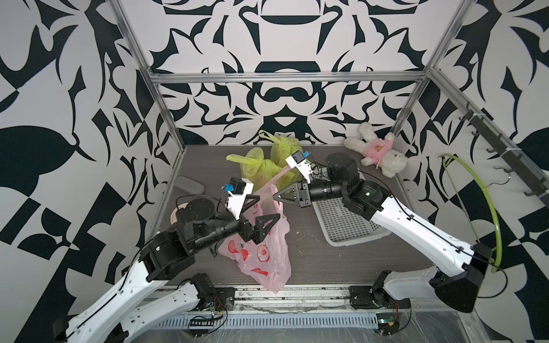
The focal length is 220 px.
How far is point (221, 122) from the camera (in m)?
1.14
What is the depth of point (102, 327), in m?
0.39
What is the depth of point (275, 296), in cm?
76.3
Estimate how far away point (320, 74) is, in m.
0.95
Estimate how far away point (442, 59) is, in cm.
87.5
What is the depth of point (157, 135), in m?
1.04
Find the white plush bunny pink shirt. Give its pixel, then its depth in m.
(381, 153), 1.089 m
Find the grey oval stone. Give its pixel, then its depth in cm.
(195, 188), 100.8 cm
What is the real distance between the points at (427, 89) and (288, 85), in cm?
62.1
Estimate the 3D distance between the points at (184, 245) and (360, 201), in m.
0.40
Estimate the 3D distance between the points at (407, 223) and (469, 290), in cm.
14.3
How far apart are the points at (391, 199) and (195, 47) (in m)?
0.88
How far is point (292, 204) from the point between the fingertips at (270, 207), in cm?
6.1
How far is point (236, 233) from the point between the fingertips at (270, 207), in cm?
11.7
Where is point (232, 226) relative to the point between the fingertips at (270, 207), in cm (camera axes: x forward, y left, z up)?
-8.2, 8.4, -2.8
